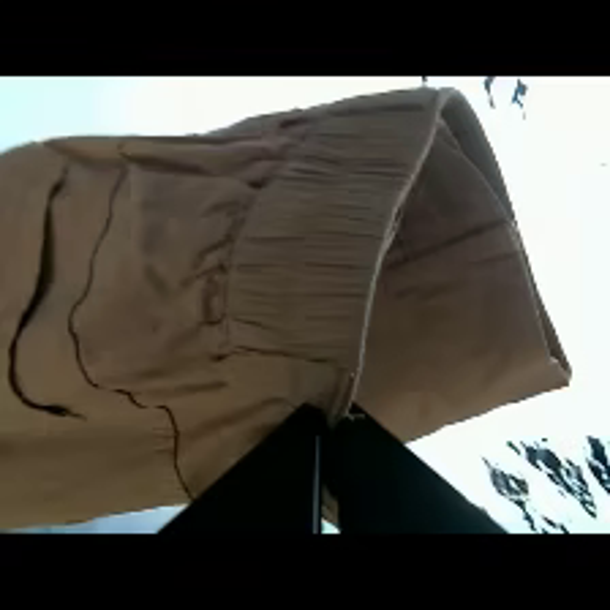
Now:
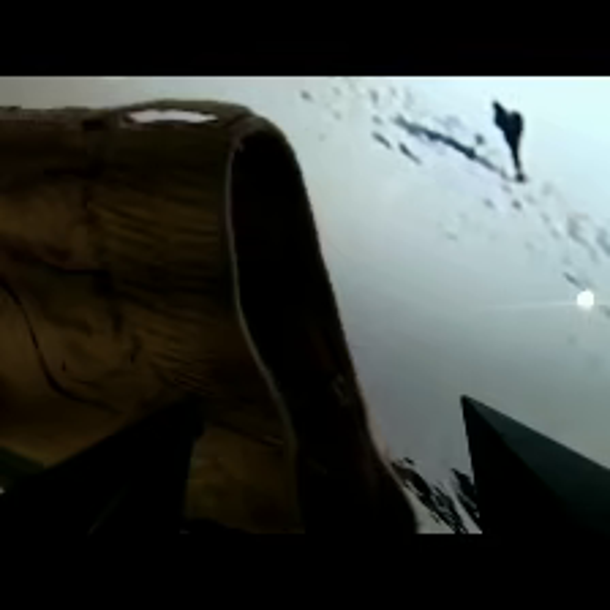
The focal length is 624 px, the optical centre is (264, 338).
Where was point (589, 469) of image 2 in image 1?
on the gripper
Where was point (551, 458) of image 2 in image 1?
on the gripper
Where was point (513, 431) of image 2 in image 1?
on the gripper
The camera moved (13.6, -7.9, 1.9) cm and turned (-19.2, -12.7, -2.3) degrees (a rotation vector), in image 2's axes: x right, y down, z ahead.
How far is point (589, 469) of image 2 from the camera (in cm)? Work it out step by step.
In image 1: it moves with the camera, so can't triangulate
Depth by eye ≈ 12.0 cm
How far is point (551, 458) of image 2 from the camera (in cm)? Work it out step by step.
In image 1: it moves with the camera, so can't triangulate
Depth by eye ≈ 12.5 cm
